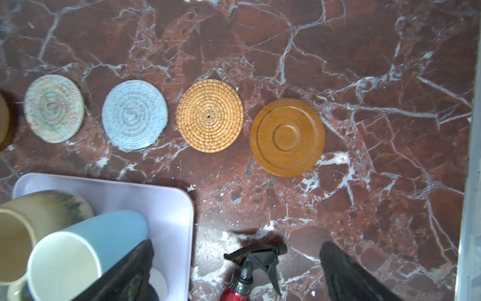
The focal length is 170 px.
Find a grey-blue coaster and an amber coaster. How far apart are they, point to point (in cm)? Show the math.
Grey-blue coaster: at (134, 110), depth ~ 27.5 cm
Amber coaster: at (288, 134), depth ~ 25.5 cm
Offset across the image ~ 24.5 cm
Depth offset = 27.5 - 25.5 = 2.0 cm
Straight-line distance = sqrt(offset across the image**2 + depth offset**2) = sqrt(24.5**2 + 2.0**2) = 24.6 cm
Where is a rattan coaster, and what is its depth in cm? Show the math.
Location: (209, 118)
Edge pixels: (188, 143), (233, 88)
Apparent span = sqrt((233 - 188)**2 + (143 - 88)**2) = 71 px
Physical span ~ 10.7 cm
Distance from the camera = focal length * physical span / apparent span = 170 * 10.7 / 71 = 25.6 cm
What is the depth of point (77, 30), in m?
0.289
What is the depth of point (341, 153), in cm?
25.7
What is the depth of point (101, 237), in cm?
18.8
